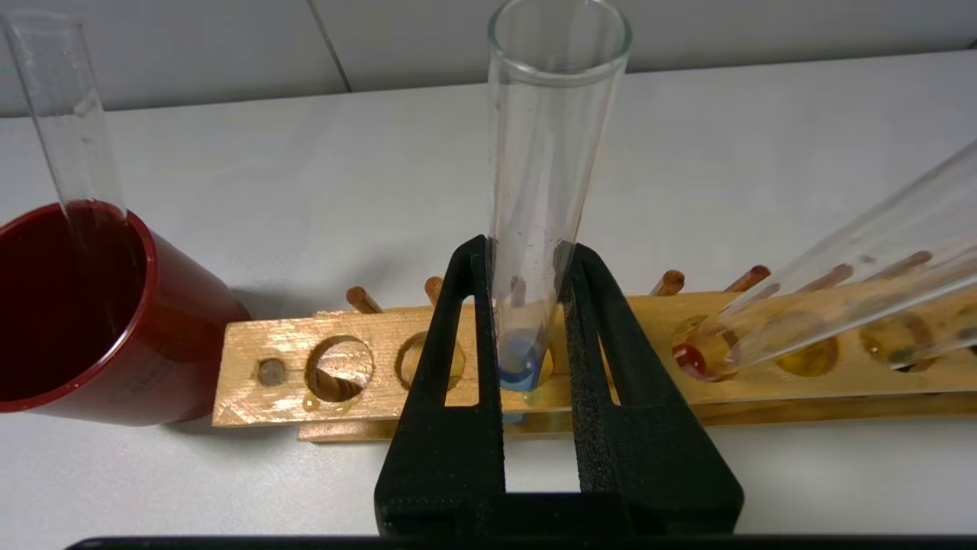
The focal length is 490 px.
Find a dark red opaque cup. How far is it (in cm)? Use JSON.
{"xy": [133, 379], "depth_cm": 18.5}
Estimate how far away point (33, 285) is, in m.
0.206
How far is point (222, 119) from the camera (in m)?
0.332
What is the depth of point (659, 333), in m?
0.159
